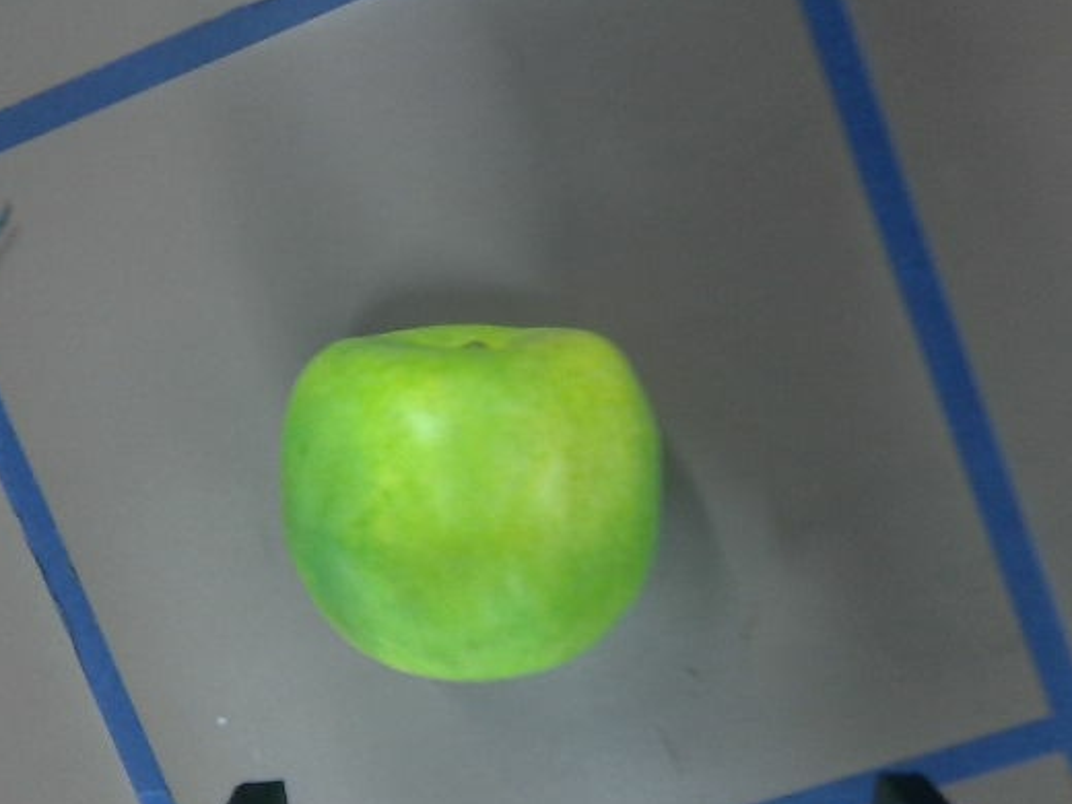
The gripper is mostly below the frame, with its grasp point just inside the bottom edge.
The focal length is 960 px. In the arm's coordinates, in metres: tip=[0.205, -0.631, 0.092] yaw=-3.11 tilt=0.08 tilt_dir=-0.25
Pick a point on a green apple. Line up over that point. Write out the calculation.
Green apple: at (469, 466)
Where the gripper would land: (577, 641)
Gap right in the image: about -0.018 m
Gap up in the image: about 0.054 m
Image right, in the arm's axes = (cos(yaw), sin(yaw)) = (cos(-3.11), sin(-3.11)) = (-1.000, -0.032)
Image up, in the arm's axes = (-sin(yaw), cos(yaw)) = (0.032, -1.000)
Move = gap right * image right + gap up * image up = -0.018 * (-1.000, -0.032) + 0.054 * (0.032, -1.000) = (0.020, -0.053) m
Target = tip + move = (0.205, -0.631) + (0.020, -0.053) = (0.225, -0.684) m
Length of the move = sqrt(0.020^2 + (-0.053)^2) = 0.057 m
Already lined up (within 0.02 m)? 0.057 >= 0.02, so no
